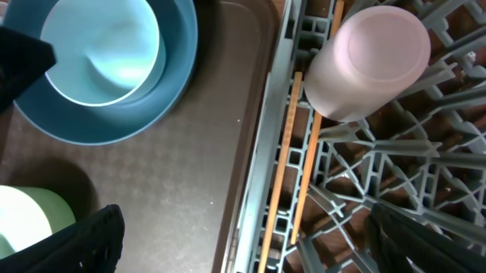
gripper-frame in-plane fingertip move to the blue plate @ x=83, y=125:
Left 6 inches / down 1 inch.
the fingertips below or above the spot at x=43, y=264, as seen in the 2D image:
Above.
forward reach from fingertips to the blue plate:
6 inches.
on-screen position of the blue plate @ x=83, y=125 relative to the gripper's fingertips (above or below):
Above.
